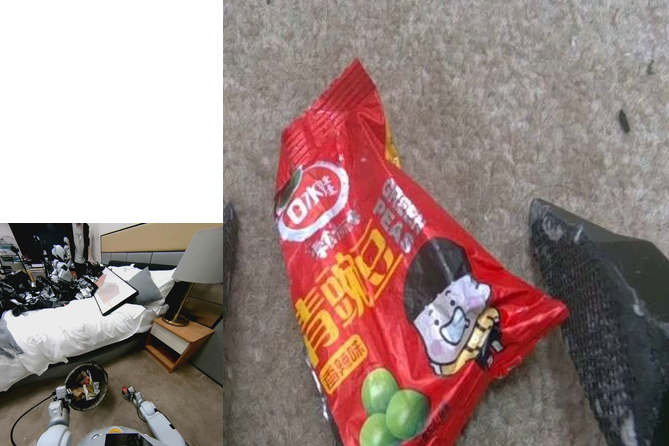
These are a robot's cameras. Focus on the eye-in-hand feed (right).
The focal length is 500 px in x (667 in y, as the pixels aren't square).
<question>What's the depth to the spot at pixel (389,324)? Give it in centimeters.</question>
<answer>12.0 cm from the camera.</answer>
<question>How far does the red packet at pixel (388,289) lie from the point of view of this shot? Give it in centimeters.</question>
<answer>12.2 cm from the camera.</answer>
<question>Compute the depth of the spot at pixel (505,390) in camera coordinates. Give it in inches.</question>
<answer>I'd estimate 5.6 in.</answer>
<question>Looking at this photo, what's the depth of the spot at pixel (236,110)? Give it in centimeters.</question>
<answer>14.5 cm from the camera.</answer>
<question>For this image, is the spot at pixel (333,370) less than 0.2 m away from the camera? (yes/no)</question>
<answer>yes</answer>
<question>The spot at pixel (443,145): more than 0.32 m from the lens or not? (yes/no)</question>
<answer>no</answer>
